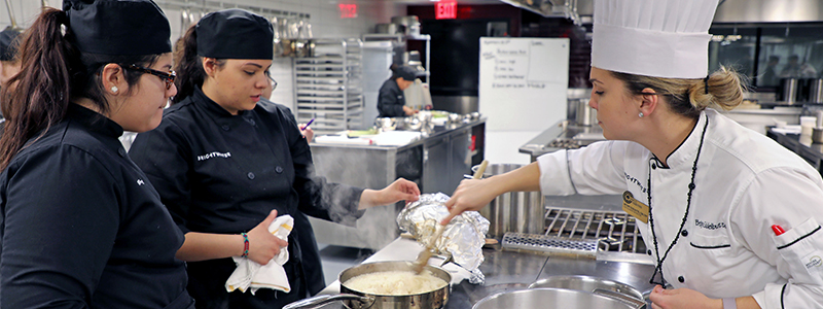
What is the Euclidean distance between the white kitchen towel at pixel (263, 271) and the aluminum foil at pixel (455, 232)?
approximately 0.52 m
Which is closest to the camera between the aluminum foil and the eyeglasses at pixel (154, 72)?
the eyeglasses
Can you estimate how far the eyeglasses at pixel (154, 72) is from the black chef hat at pixel (235, 35)?
approximately 0.51 m
